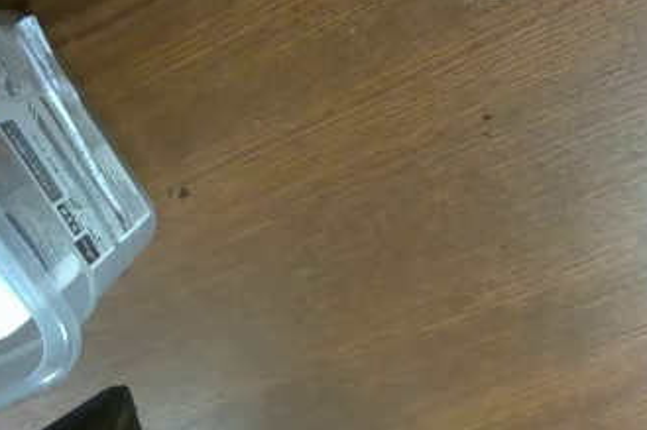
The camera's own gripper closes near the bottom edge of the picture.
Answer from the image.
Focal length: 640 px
The lateral offset of the container seen at (28, 199) from the gripper fingertips is 11.5 centimetres to the left.
The fingertips would draw even with the container seen at (28, 199) after a forward move of 11.3 centimetres.
